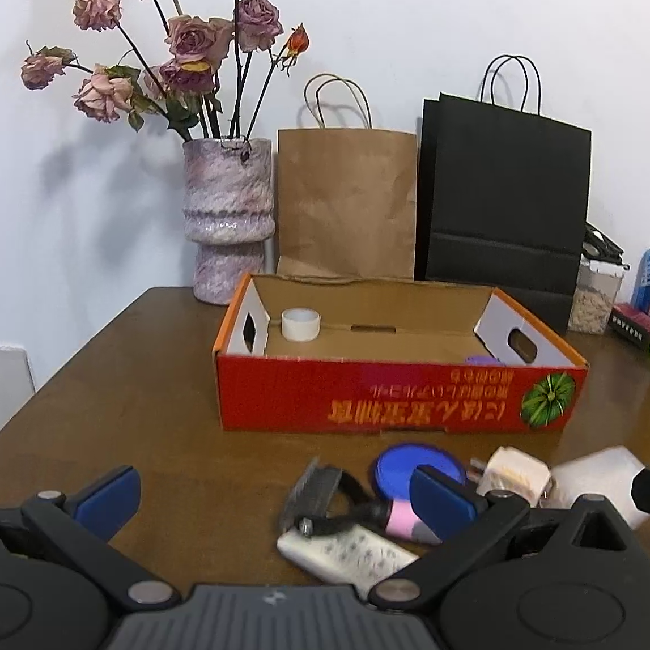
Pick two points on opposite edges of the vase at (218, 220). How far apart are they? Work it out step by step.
Actual span: about 12.3 cm
Endpoints: (185, 222), (273, 219)
Span in the image = sqrt((273 - 185)^2 + (222 - 219)^2) = 88 px
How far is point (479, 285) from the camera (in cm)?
54.6
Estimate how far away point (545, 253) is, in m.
0.51
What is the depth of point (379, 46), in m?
0.50
